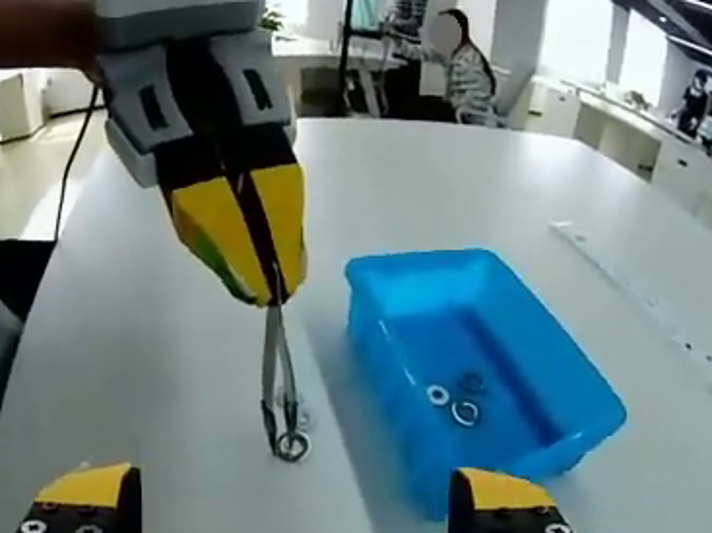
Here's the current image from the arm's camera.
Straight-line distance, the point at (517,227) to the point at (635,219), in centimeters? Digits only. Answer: 31.4
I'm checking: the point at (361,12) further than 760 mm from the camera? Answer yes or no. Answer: Yes.
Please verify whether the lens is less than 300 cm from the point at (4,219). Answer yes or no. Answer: Yes.
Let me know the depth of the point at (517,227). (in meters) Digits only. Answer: 0.468
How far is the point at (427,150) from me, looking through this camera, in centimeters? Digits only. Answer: 67.3
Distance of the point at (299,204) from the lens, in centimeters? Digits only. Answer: 14.6
